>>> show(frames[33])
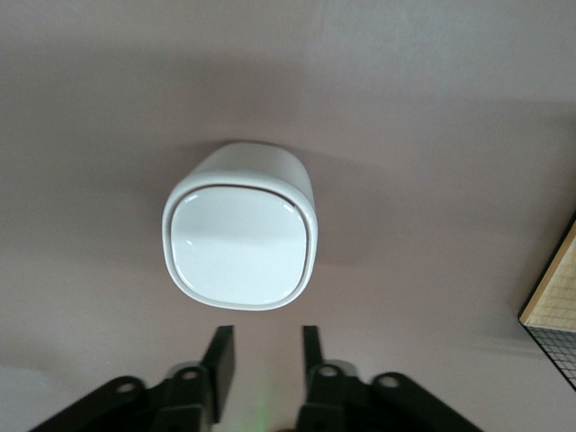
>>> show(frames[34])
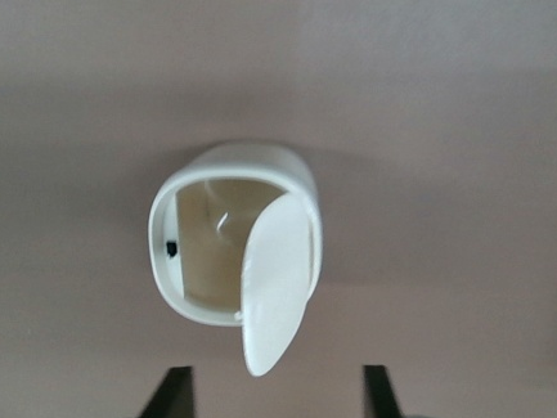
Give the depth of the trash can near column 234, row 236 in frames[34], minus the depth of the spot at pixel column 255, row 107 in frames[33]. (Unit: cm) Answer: 12.4 centimeters.
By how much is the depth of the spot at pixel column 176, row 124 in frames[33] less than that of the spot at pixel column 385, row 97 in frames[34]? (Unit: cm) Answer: 8.7 centimeters.
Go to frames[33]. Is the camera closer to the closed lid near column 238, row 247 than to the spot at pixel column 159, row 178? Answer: Yes.
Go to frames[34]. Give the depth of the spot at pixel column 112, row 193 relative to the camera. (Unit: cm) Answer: 51.9 centimeters.
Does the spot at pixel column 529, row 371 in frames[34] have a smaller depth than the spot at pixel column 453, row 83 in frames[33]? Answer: No.
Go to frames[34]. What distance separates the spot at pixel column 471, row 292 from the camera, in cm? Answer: 52.6 centimeters.
